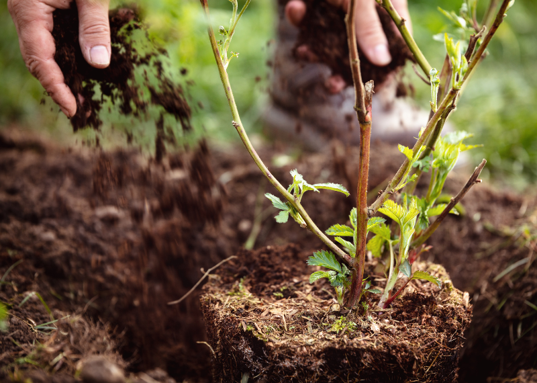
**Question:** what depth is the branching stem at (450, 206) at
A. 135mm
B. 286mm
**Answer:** B

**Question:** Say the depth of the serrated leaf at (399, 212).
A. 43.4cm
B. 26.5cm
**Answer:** B

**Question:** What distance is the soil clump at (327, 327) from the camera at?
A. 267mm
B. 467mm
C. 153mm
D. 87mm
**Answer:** A

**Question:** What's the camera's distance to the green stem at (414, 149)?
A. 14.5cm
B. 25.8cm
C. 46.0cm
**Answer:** B

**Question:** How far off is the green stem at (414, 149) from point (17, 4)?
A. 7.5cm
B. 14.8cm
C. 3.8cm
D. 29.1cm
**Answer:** D

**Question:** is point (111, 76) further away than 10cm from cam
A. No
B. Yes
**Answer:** B

